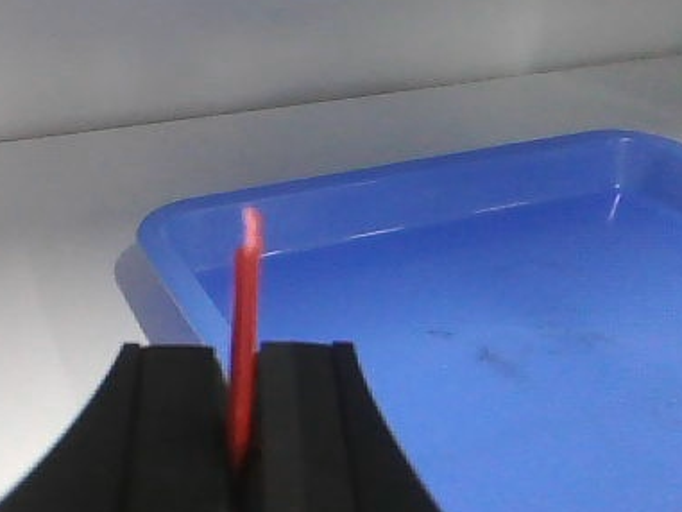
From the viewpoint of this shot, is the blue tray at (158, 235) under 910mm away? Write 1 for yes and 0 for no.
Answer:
1
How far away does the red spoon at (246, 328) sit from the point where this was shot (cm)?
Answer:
About 11.1cm.
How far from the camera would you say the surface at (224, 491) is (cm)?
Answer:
About 8.8cm.
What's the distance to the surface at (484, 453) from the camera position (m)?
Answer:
About 0.334m.
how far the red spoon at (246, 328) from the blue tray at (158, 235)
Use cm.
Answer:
About 29.6cm.
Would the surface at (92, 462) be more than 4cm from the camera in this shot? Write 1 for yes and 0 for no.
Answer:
1
